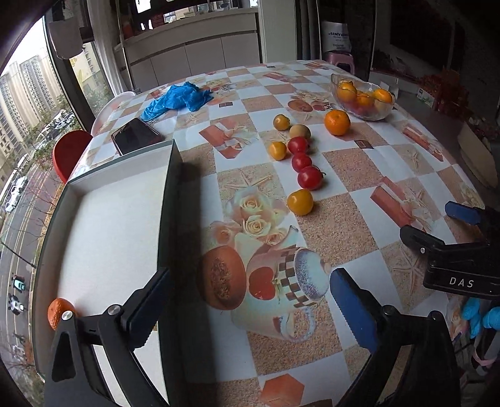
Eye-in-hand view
The yellow tomato at (299, 202): how wide in metres? Just the number. 0.023
Which one is closer to the lens, the yellow tomato at (299, 202) or the orange at (337, 122), in this image? yellow tomato
From where this photo was taken, how far away is the yellowish fruit at (297, 130) in metres? Just the number. 0.214
